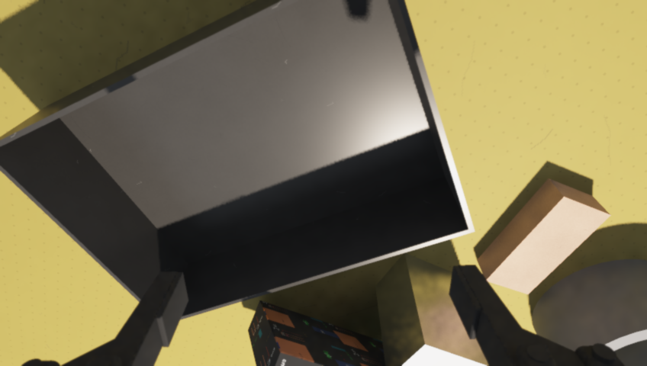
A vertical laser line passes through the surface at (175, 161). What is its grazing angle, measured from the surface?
about 90°
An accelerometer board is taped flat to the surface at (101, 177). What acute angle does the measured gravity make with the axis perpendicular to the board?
about 90°
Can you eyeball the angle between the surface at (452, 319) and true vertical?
about 0°
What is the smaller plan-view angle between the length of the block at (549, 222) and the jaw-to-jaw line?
about 67°
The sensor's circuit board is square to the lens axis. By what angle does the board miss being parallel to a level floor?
about 34°
